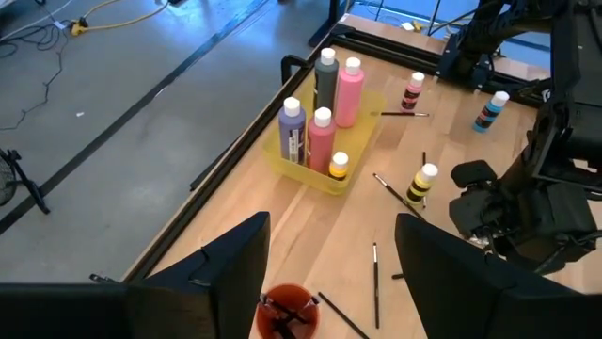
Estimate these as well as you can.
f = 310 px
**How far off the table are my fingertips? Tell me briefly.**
I'd estimate 43.0 centimetres.

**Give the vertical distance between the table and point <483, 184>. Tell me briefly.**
It's 13.5 centimetres up.

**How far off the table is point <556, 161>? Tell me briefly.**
Its height is 26.7 centimetres.

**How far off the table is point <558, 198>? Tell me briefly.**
It's 25.6 centimetres up.

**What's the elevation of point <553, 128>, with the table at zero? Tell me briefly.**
It's 29.9 centimetres up.

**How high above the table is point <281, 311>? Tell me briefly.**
Its height is 7.7 centimetres.

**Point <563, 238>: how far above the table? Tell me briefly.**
Its height is 24.1 centimetres.

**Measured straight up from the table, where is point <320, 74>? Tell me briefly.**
It's 12.3 centimetres up.

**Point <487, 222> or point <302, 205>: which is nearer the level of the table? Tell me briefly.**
It's point <302, 205>.

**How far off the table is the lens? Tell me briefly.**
The camera is at 53.2 centimetres.

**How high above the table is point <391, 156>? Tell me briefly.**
It's 0.0 centimetres up.

